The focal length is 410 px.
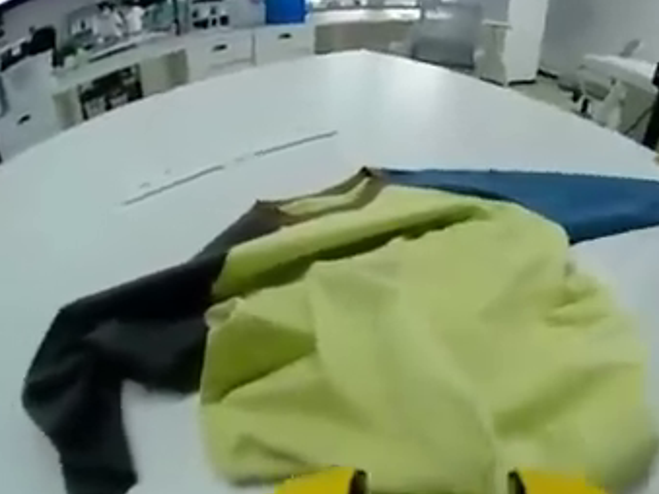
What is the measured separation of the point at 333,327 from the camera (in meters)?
0.24

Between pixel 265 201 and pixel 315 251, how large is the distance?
10.9cm

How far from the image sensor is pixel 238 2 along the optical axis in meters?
2.51

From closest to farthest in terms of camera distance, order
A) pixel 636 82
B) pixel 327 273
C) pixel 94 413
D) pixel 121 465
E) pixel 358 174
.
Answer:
pixel 121 465 → pixel 94 413 → pixel 327 273 → pixel 358 174 → pixel 636 82

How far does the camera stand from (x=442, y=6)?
2.48 meters

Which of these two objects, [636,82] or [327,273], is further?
[636,82]

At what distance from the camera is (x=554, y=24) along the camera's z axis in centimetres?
383.1

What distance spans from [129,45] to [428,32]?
10.676 ft

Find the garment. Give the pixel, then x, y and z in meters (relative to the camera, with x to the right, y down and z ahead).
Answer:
(418, 331), at (0.047, 0.045, 0.211)

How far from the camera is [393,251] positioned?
321mm

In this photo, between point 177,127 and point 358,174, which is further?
point 177,127

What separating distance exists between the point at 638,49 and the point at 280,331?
3.28m

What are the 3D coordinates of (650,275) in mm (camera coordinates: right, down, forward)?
(278, 17, 280)

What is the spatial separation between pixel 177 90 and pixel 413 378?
98.3cm

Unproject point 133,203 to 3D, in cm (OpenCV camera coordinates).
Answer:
(-23.8, -5.8, 45.2)

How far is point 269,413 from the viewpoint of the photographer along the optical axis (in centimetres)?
21.1

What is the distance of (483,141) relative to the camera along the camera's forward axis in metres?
0.53

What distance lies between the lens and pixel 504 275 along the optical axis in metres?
0.29
